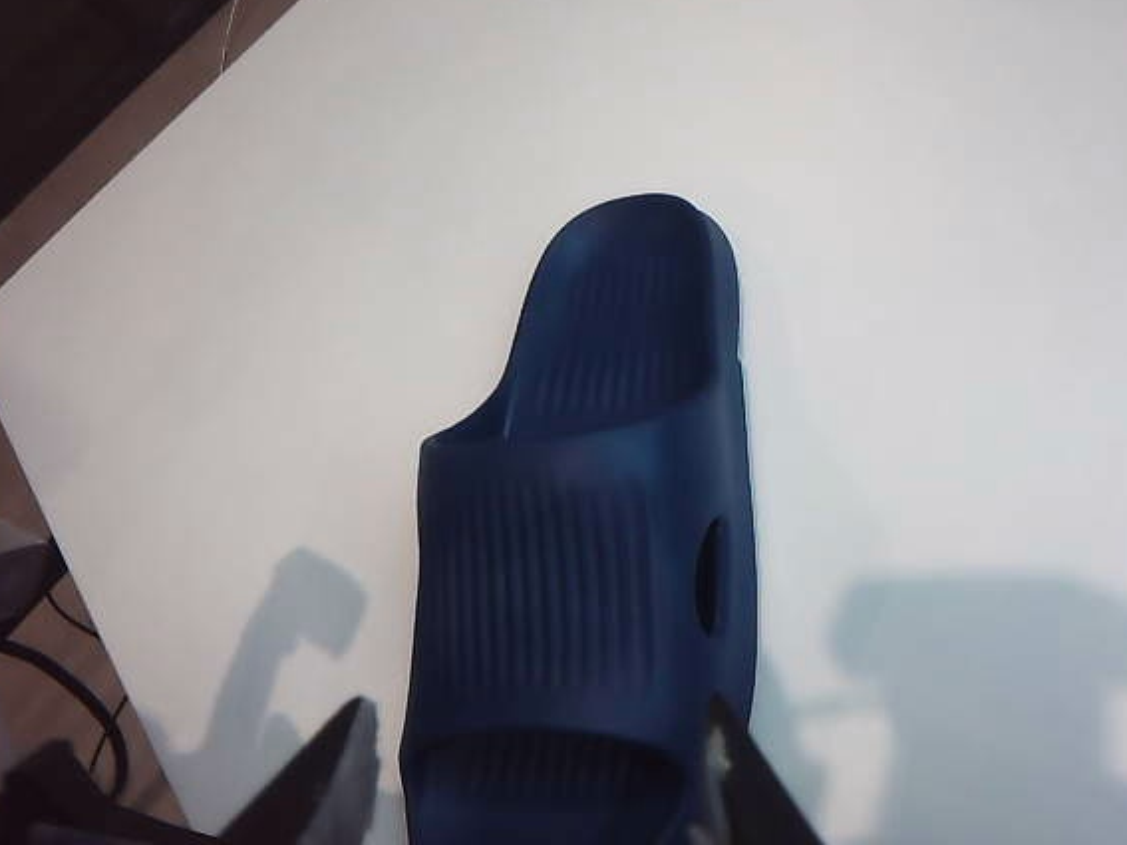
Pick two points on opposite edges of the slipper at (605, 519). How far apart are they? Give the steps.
Actual size: about 11.0 cm
Edges: (420, 519), (750, 519)
Apparent size = 750 - 420 = 330 px
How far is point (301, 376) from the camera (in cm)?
46.0
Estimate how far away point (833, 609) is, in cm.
29.6
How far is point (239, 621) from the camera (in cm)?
39.3
